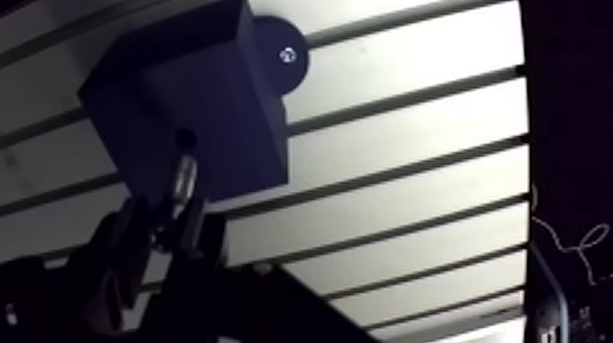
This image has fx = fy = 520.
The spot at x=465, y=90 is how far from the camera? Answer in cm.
30.0 cm.
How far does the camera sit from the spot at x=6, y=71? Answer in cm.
26.9 cm.
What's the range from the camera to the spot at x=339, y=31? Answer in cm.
27.9 cm.
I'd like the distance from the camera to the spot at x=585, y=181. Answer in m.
1.621 m.
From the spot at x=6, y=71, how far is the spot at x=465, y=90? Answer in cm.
27.5 cm.
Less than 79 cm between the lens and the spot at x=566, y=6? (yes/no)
No.
